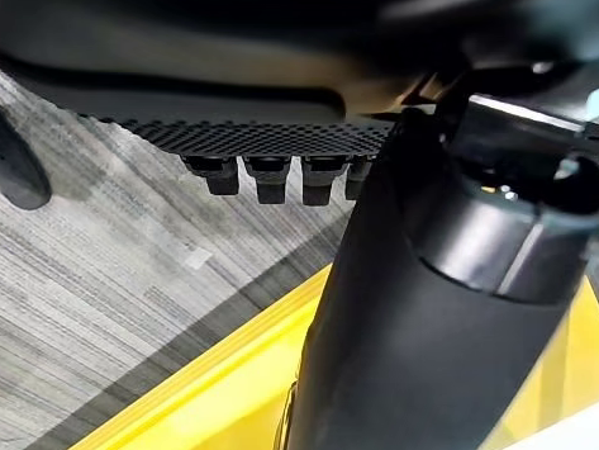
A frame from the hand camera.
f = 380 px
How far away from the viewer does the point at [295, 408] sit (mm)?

80 mm.

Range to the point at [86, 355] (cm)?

64.0 cm.

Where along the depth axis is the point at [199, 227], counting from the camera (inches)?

21.9 in.

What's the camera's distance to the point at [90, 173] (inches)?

20.2 in.

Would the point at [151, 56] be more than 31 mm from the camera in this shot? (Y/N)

Y.

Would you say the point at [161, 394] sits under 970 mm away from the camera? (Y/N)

Y.

